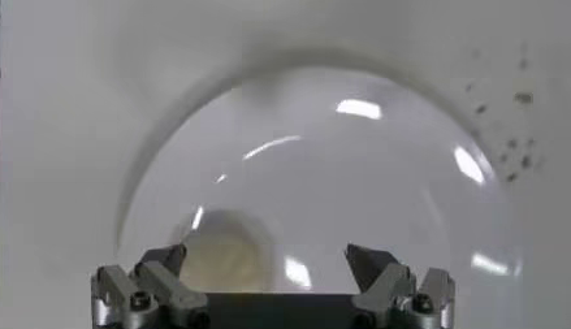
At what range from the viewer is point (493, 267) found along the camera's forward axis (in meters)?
0.37

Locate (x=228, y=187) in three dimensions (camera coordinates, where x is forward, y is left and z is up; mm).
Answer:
(339, 46, -19)

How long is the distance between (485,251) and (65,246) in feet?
1.12

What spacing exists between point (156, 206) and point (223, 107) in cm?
9.2

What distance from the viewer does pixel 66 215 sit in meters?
0.32

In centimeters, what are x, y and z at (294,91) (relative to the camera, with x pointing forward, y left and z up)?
(34.0, -0.6, 5.8)

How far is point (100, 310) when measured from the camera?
0.506 feet

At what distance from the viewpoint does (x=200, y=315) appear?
14.6cm

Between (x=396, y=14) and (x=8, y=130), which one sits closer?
(x=8, y=130)

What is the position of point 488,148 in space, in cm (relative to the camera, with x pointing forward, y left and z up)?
(37.6, -17.0, 1.3)

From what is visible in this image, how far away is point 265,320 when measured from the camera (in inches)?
5.89

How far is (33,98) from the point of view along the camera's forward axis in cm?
32.1

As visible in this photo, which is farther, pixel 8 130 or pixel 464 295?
pixel 464 295

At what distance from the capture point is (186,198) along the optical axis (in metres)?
0.33

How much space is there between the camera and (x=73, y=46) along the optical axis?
1.069 ft

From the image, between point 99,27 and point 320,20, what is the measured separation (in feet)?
0.59

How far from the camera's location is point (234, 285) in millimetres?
340

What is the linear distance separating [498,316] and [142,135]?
32.6 cm

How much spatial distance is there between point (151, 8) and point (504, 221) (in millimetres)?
338

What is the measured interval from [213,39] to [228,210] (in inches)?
5.48
